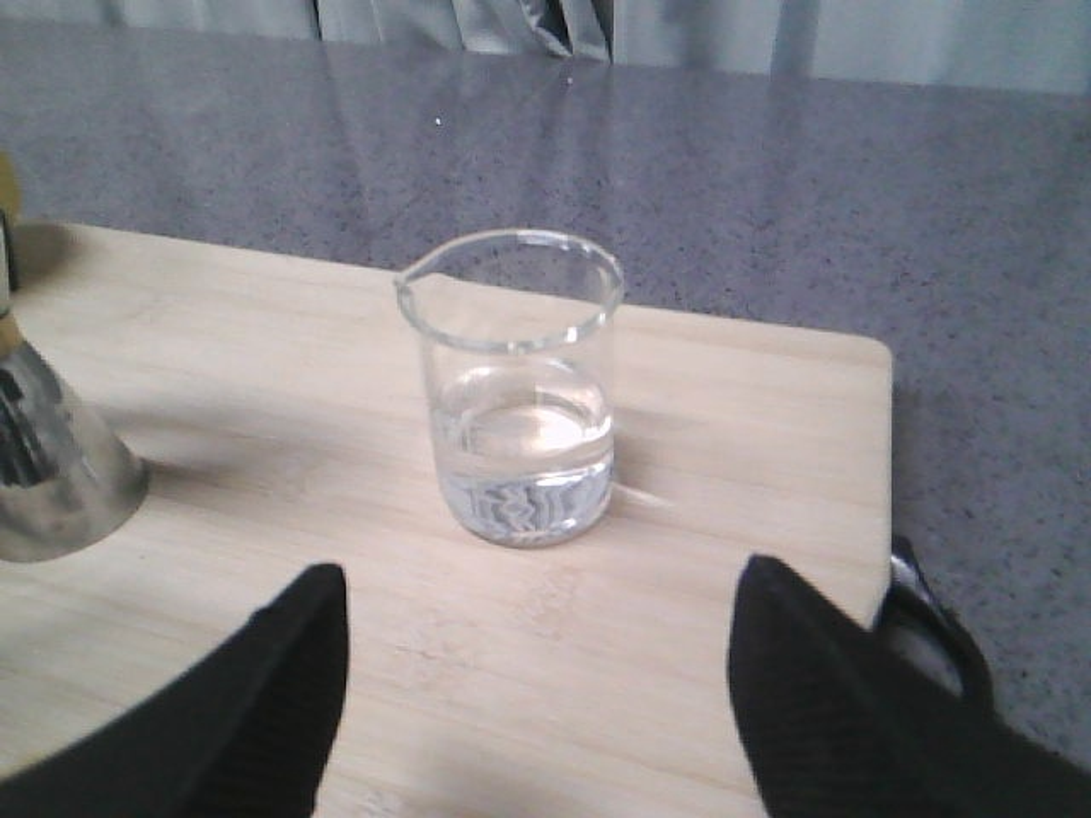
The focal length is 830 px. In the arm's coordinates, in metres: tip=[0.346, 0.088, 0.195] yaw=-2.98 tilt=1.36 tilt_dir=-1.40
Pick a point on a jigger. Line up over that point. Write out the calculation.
Jigger: pixel (74, 484)
Going straight down, the gripper lands: below the image
Offset right in the image ~ -0.115 m
Offset up in the image ~ 0.079 m
Image right, in the arm's axes = (cos(yaw), sin(yaw)) = (cos(-2.98), sin(-2.98)) = (-0.987, -0.161)
Image up, in the arm's axes = (-sin(yaw), cos(yaw)) = (0.161, -0.987)
Move = offset right * image right + offset up * image up = -0.115 * (-0.987, -0.161) + 0.079 * (0.161, -0.987) = (0.126, -0.059) m
Goal = tip + move = (0.346, 0.088) + (0.126, -0.059) = (0.472, 0.029) m
Length of the move = sqrt(0.126**2 + (-0.059)**2) = 0.139 m
Lined up before the move (within 0.02 m)? 0.139 >= 0.02, so no
